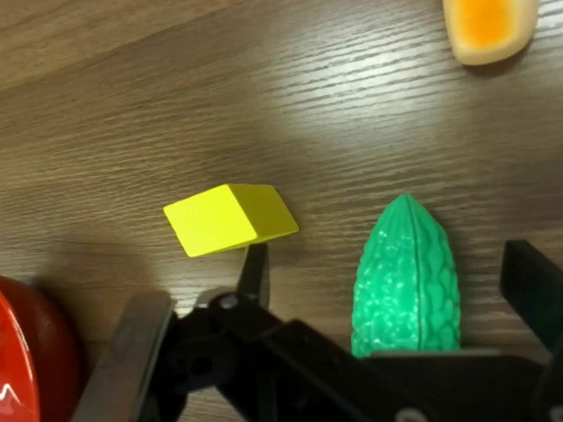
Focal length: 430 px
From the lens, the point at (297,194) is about 9 inches away.
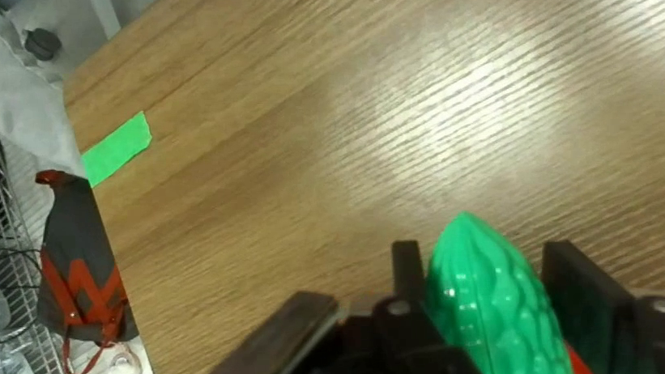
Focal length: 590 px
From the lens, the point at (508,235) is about 10 inches away.
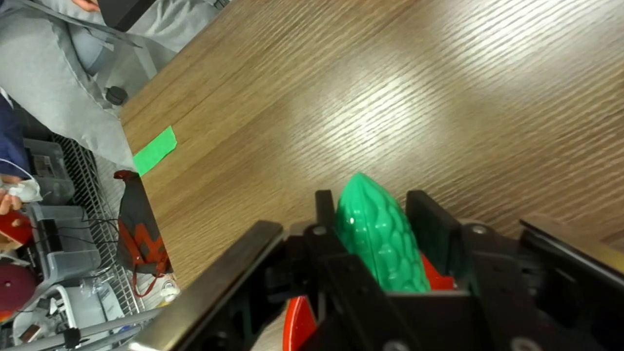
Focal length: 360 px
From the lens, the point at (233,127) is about 12 inches away.
